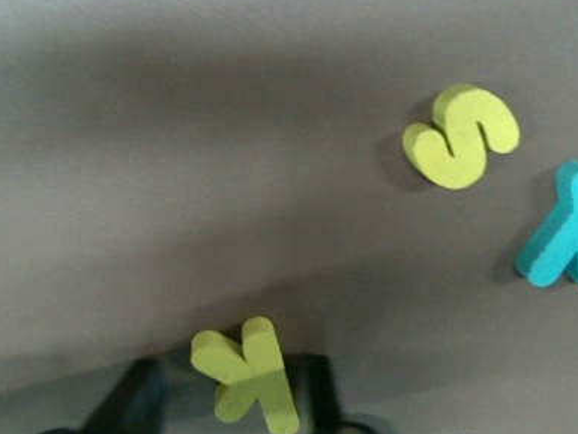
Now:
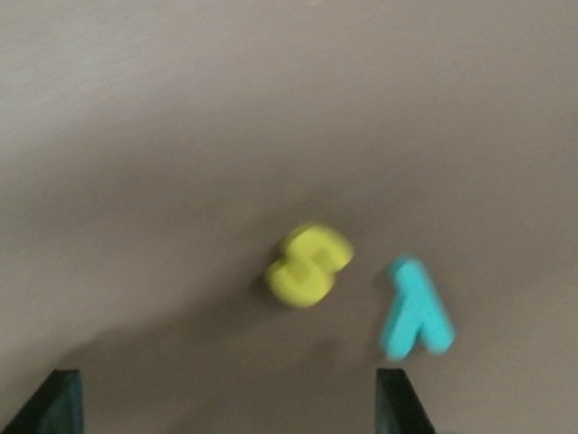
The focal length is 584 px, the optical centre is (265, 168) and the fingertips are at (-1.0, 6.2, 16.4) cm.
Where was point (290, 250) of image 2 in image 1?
[445, 111]
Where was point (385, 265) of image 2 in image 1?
[555, 163]
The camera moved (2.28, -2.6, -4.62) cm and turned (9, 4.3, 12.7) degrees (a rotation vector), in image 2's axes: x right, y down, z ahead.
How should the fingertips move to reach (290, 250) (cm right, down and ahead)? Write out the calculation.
Match in image 1: (445, 111)
Lens distortion: small
Without the rotation = (445, 111) rotated by (-9, -4.3, -12.7) degrees = (391, 170)
Shift in x = 391 − 290 = 101 px
Pixels from centre = 391 − 265 = 126 px
Depth = (focal length × move right − pixels from centre × move ahead) ÷ shift = (584 × 2.28 − 126 × (-4.62)) ÷ 101 = (1331.52 − (-582.12)) ÷ 101 = 1913.64 ÷ 101 = 18.9 cm
Right of the camera = (x − centre x) × depth ÷ focal length = (290 − 265) × 18.9 ÷ 584 = 0.8 cm
Down from the camera = (y − centre y) × depth ÷ focal length = (250 − 168) × 18.9 ÷ 584 = 2.7 cm
Offset = (right, down, depth) − fingertips = (0.8, 2.7, 18.9) − (-1.0, 6.2, 16.4) = (1.8, -3.5, 2.5) cm
Between the fingers? no
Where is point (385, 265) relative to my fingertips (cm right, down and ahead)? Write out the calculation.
Match in image 1: (555, 163)
Lens distortion: small
Without the rotation = (555, 163) rotated by (-9, -4.3, -12.7) degrees = (505, 196)
Shift in x = 505 − 385 = 120 px
Pixels from centre = 505 − 265 = 240 px
Depth = (focal length × move right − pixels from centre × move ahead) ÷ shift = (584 × 2.28 − 240 × (-4.62)) ÷ 120 = (1331.52 − (-1108.8)) ÷ 120 = 2440.32 ÷ 120 = 20.3 cm
Right of the camera = (x − centre x) × depth ÷ focal length = (385 − 265) × 20.3 ÷ 584 = 4.2 cm
Down from the camera = (y − centre y) × depth ÷ focal length = (265 − 168) × 20.3 ÷ 584 = 3.4 cm
Offset = (right, down, depth) − fingertips = (4.2, 3.4, 20.3) − (-1.0, 6.2, 16.4) = (5.2, -2.8, 3.9) cm
Between the fingers? no
